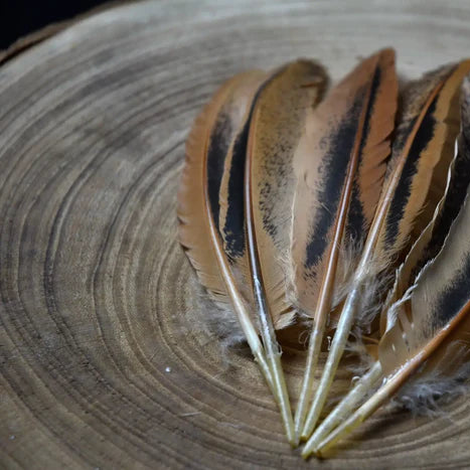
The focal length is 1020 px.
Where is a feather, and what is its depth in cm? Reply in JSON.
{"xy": [338, 191], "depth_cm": 31.8}
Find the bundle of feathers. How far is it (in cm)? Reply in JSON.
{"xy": [365, 227], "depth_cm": 31.0}
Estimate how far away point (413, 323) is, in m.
0.291
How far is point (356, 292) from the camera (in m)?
0.296
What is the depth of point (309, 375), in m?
0.285
